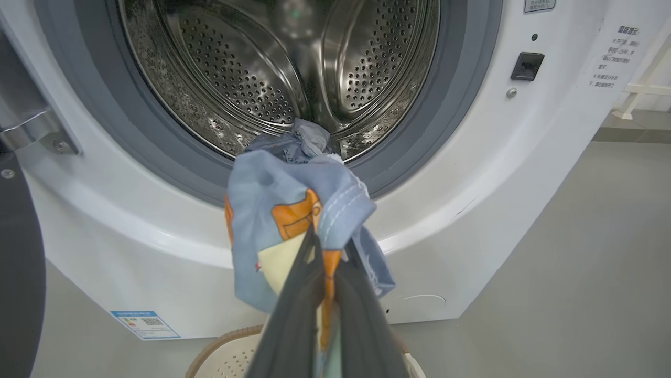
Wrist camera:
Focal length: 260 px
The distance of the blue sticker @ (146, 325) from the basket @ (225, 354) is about fourteen centimetres.
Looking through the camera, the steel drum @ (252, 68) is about fifty-four centimetres away.
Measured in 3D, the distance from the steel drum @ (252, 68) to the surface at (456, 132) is forty-five centimetres.
